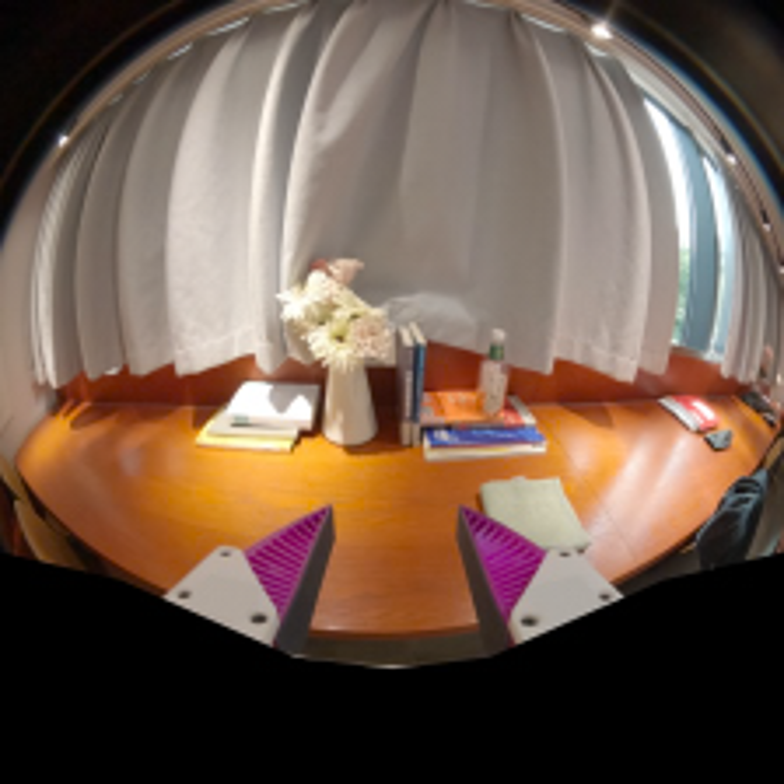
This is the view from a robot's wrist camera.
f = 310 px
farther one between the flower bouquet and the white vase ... The white vase
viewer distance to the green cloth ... 49 cm
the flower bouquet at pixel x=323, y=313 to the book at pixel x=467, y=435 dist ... 41 cm
